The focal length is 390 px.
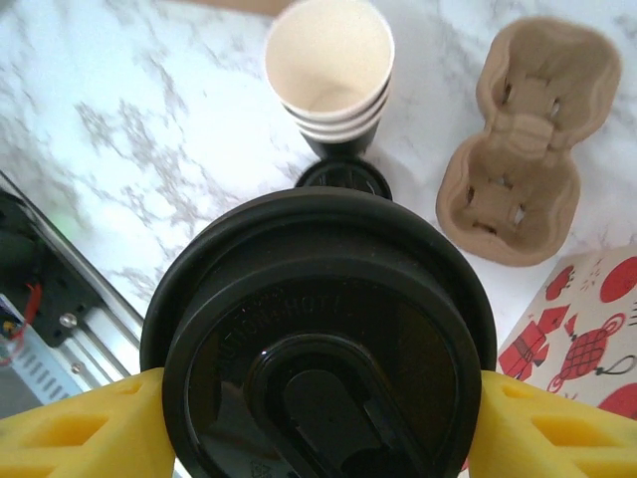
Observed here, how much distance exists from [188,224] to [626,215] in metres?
0.42

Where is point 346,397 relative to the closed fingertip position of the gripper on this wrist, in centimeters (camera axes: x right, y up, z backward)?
(0.5, 0.3, 1.0)

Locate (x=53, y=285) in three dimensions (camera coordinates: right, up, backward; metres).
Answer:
(-0.277, -0.045, -0.406)

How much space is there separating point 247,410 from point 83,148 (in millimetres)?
448

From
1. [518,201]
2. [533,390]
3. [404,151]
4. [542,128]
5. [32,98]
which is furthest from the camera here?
[32,98]

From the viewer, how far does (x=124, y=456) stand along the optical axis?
68 millimetres

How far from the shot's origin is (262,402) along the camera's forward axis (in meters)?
0.08

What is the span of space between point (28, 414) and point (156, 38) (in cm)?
47.1

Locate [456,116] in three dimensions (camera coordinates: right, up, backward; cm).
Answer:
(13.7, 12.5, -38.7)

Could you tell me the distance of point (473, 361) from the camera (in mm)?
82

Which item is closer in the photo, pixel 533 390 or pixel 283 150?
pixel 533 390

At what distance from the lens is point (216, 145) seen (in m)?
0.41

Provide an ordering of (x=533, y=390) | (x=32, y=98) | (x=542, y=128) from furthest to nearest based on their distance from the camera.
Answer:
(x=32, y=98) > (x=542, y=128) > (x=533, y=390)

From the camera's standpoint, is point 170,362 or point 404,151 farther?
point 404,151

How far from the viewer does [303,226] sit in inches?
3.50

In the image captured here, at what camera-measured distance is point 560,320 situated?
289mm

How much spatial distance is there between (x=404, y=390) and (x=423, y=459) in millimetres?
17

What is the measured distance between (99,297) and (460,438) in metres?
0.41

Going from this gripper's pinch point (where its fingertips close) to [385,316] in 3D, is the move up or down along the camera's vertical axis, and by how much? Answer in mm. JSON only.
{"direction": "up", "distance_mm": 21}

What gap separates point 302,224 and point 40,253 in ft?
1.41

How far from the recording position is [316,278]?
3.02 inches

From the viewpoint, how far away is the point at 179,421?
84 millimetres

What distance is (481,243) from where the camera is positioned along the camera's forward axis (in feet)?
1.04

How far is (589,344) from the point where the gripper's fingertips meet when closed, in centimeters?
21.9

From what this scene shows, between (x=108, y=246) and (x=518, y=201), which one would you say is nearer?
(x=518, y=201)

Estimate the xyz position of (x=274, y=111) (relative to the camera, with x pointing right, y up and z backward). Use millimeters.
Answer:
(-46, 137, -410)

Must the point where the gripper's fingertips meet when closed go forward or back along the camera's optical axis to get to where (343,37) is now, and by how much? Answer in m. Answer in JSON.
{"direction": "forward", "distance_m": 0.194}
